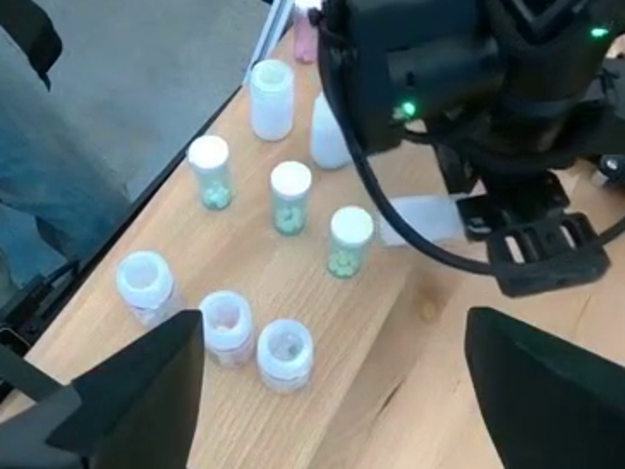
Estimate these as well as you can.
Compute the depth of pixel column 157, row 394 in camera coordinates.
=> roughly 75 millimeters
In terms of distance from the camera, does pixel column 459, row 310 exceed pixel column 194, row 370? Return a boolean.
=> true
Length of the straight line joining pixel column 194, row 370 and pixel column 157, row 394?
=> roughly 19 millimeters
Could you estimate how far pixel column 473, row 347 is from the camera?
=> roughly 113 millimeters
